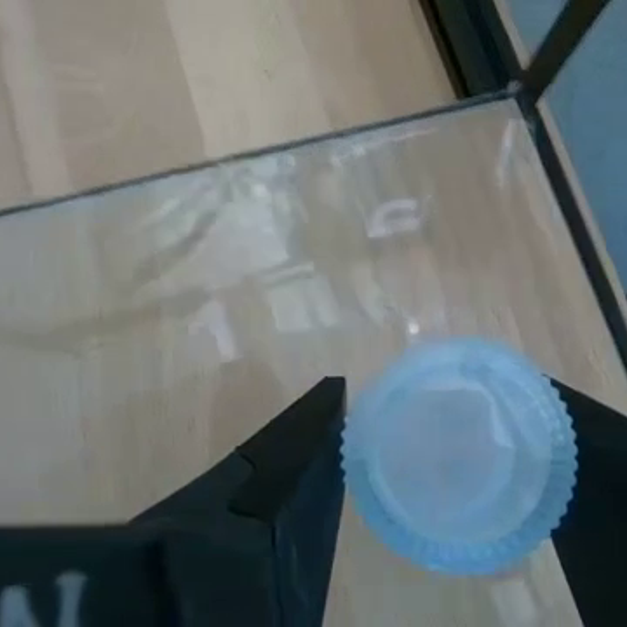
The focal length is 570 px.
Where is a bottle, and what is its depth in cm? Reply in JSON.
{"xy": [460, 455], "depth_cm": 8.0}
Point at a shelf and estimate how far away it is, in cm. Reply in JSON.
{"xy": [87, 331], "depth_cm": 14.4}
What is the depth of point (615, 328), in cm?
16.5
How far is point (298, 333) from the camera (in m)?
0.152
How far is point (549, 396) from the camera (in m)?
0.084
